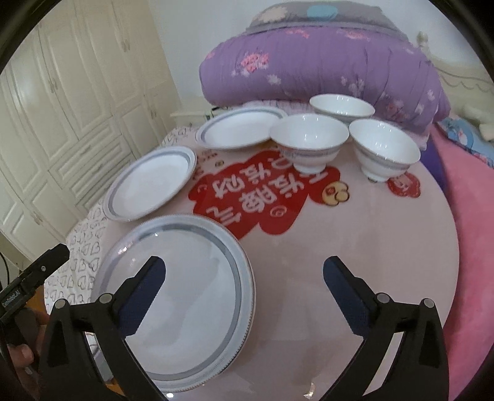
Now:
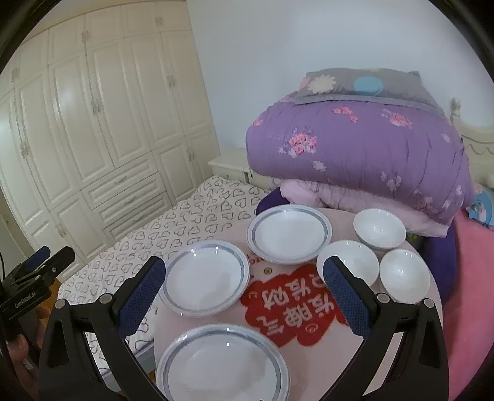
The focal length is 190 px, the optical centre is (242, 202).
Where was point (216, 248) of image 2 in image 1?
[163, 156]
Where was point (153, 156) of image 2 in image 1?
[114, 120]
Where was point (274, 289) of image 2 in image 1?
[227, 177]
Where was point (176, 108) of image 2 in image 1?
[133, 69]
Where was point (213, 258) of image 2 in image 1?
[162, 167]
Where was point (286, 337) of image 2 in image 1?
[246, 226]
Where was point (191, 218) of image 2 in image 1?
hidden
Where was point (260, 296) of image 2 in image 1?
[211, 187]
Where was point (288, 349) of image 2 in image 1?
[249, 239]
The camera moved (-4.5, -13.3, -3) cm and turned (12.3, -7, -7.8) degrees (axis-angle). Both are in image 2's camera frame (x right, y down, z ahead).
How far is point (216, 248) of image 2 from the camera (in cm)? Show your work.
Same point in image 1: (163, 156)
Lens distortion: too large to triangulate
Depth: about 41.1 cm
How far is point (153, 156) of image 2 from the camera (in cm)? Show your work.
Same point in image 1: (114, 120)
Lens distortion: too large to triangulate
Depth: about 151.1 cm
